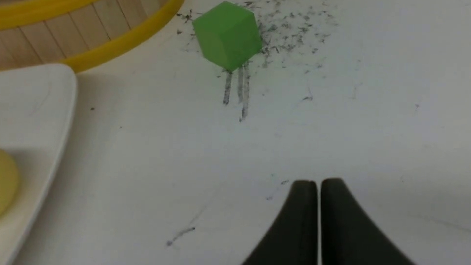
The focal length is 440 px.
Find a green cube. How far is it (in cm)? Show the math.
Pixel: (225, 27)
Edges: (212, 9), (245, 62)
Span in the image = sqrt((245 - 212)**2 + (62 - 9)**2) = 62 px
Physical span ~ 4.7 cm
Depth = focal length * physical span / span in the image = 440 * 4.7 / 62 = 33.4 cm
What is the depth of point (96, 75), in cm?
35.0
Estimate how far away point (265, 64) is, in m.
0.333
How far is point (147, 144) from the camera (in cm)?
28.8
